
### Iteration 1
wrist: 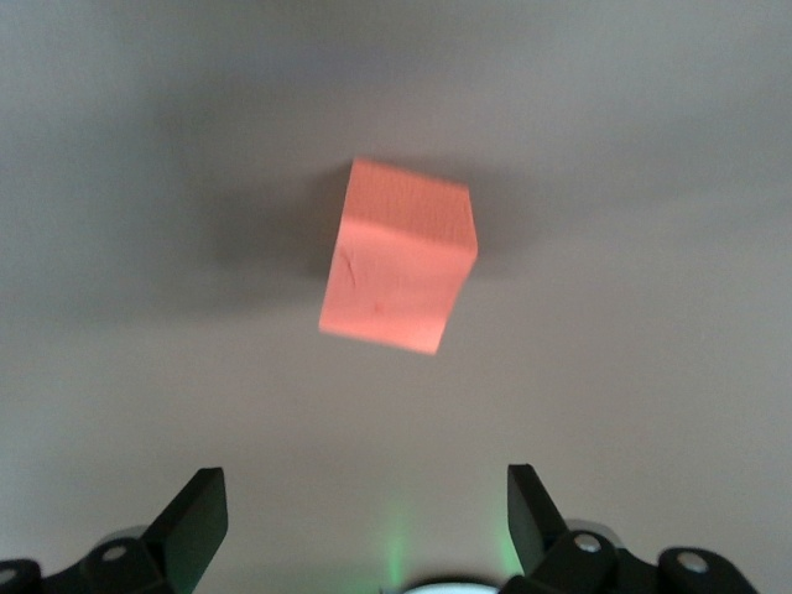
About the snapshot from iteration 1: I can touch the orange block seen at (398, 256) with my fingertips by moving 0.011 m to the right, 0.072 m up and 0.049 m forward.

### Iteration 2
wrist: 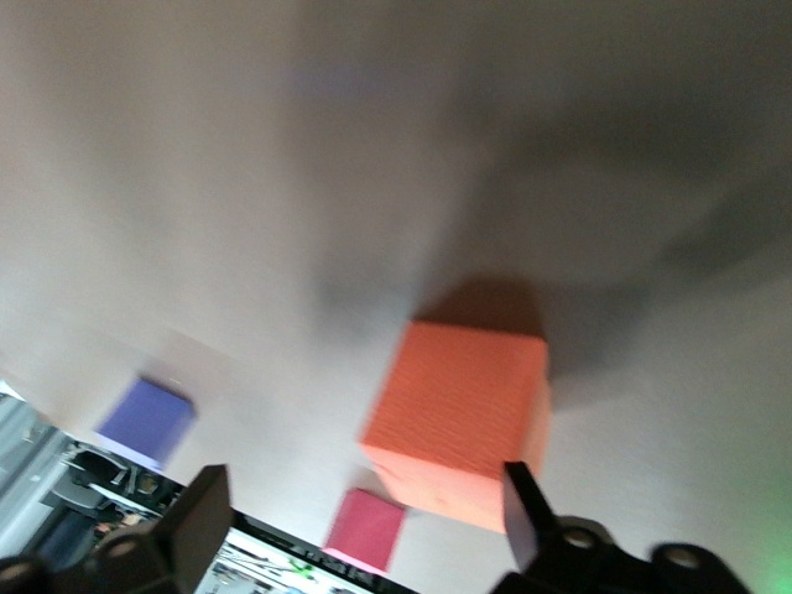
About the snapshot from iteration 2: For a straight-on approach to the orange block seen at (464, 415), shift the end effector 0.034 m to the right and 0.017 m up.
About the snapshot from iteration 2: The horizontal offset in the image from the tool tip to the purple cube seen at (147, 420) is 0.222 m to the left.
